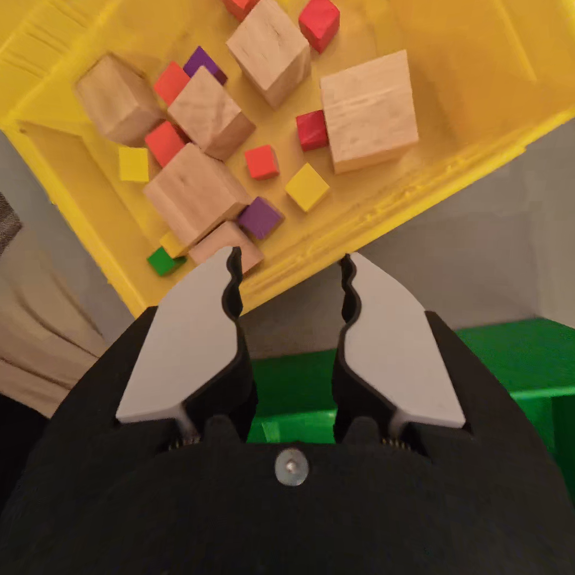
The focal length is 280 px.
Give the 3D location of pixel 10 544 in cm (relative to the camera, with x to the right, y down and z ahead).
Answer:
(-4.3, 3.9, 4.6)

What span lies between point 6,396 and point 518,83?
53.9cm

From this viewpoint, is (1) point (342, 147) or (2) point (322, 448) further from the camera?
(1) point (342, 147)

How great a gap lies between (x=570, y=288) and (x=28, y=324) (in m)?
0.529

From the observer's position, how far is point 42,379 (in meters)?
0.343

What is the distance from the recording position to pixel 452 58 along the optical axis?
0.529 ft

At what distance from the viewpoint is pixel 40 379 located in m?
0.342

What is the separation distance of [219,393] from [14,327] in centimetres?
39.4

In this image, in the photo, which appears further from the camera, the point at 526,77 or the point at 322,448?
the point at 526,77

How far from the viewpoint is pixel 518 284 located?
0.730 ft

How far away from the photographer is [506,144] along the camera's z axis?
12.6 cm

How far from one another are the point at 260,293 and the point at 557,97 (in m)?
0.168

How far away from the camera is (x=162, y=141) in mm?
211

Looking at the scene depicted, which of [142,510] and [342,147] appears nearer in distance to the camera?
[142,510]

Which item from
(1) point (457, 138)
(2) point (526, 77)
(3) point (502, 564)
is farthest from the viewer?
(1) point (457, 138)

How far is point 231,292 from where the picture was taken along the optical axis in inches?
3.93

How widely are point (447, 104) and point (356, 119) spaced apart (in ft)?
0.244

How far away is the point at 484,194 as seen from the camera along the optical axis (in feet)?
0.687

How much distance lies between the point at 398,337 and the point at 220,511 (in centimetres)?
5.9

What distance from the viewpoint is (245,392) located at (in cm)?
8.0

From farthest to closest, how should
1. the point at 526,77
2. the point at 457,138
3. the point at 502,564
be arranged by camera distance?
1. the point at 457,138
2. the point at 526,77
3. the point at 502,564

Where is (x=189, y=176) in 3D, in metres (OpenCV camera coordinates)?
(-0.069, -0.079, 0.195)

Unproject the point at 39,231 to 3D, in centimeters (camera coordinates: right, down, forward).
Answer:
(-24.7, -5.7, 28.1)
